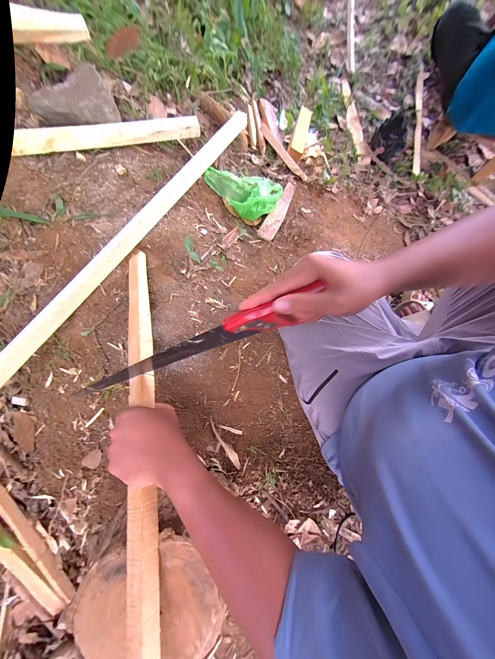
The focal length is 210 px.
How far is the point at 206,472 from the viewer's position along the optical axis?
0.973 ft

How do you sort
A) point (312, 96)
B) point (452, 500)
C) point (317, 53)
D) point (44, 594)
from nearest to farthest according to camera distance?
point (452, 500) → point (44, 594) → point (312, 96) → point (317, 53)

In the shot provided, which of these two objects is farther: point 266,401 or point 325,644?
point 266,401

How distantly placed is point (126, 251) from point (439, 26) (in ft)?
5.763

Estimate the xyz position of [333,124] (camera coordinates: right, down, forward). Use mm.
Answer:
(469, -1113, 1141)

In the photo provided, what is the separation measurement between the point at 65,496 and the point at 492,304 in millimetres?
975

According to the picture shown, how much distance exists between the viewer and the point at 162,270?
1.715ft

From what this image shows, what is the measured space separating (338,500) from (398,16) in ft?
8.759

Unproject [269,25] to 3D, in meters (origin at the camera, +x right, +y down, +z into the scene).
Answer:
(0.109, -1.484, 1.025)

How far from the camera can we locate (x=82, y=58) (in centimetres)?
55.7

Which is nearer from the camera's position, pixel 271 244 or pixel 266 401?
pixel 266 401

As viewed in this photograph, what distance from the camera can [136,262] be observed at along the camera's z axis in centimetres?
49.4

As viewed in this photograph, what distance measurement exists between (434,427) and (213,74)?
45.23 inches

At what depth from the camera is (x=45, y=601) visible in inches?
20.28

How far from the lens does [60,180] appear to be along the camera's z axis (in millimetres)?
520

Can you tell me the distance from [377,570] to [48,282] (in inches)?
29.09

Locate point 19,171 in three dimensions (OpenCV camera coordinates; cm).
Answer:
(-54.3, -37.7, 50.1)

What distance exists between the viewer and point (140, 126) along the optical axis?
527 mm

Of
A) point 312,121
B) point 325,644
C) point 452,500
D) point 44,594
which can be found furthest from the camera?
point 312,121

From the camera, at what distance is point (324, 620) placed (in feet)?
0.627

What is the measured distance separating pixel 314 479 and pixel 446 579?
0.435 meters

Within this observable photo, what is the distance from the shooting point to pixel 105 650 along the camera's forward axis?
0.269 m

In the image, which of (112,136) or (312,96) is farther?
(312,96)
